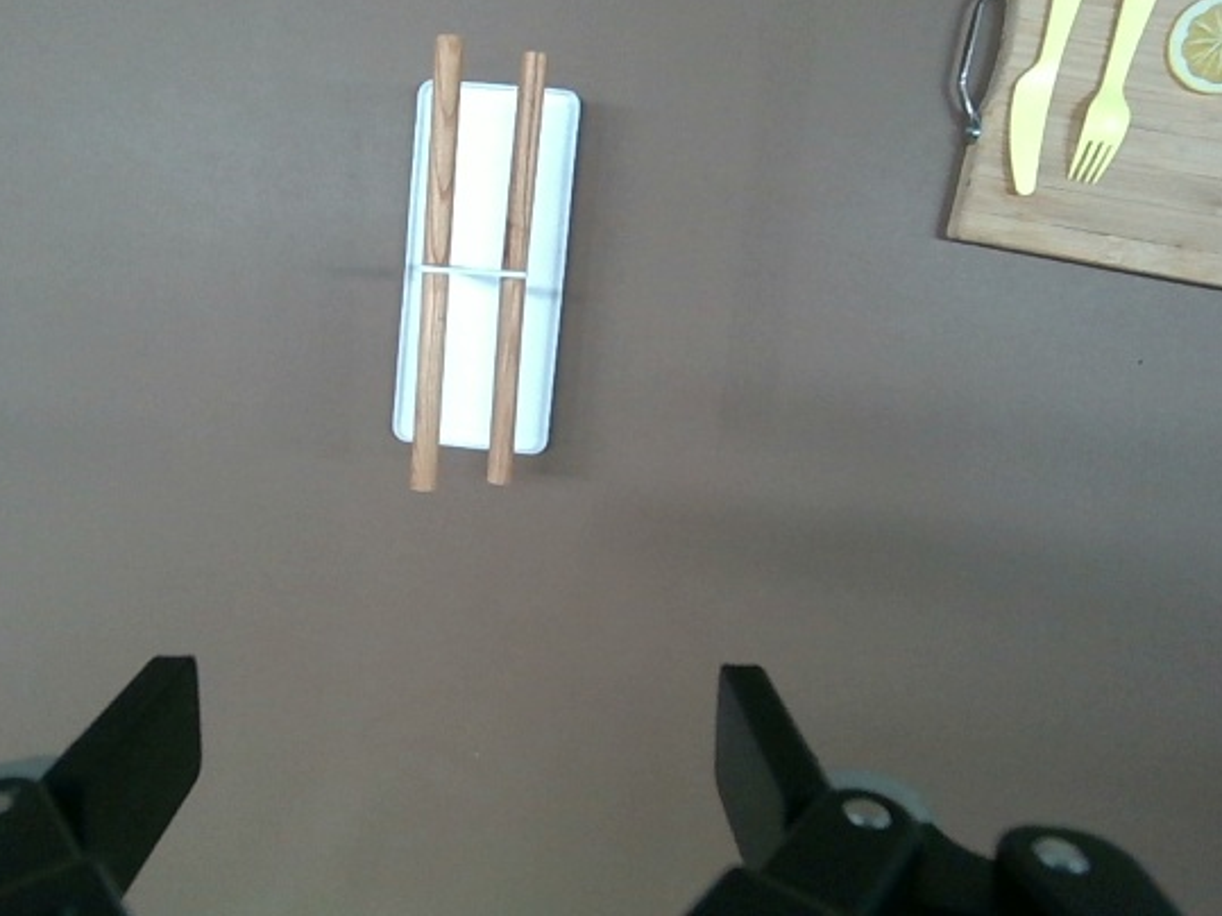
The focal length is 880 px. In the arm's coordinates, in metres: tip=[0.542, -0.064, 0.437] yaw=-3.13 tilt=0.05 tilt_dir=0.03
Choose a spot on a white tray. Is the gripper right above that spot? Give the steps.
White tray: at (486, 112)
Spot straight below the gripper: (535, 417)
Offset right in the picture ≈ -0.027 m
Offset up in the picture ≈ 0.195 m
Picture right, in the arm's axes = (cos(yaw), sin(yaw)) = (cos(-3.13), sin(-3.13)) = (-1.000, -0.012)
Picture up, in the arm's axes = (-sin(yaw), cos(yaw)) = (0.012, -1.000)
Move = offset right · picture right + offset up · picture up = -0.027 · (-1.000, -0.012) + 0.195 · (0.012, -1.000) = (0.029, -0.195) m
New position = tip + move = (0.542, -0.064) + (0.029, -0.195) = (0.571, -0.259) m
Distance to move = √(0.029² + (-0.195)²) = 0.197 m
Lined up (within 0.02 m)? 0.197 ≥ 0.02, so no
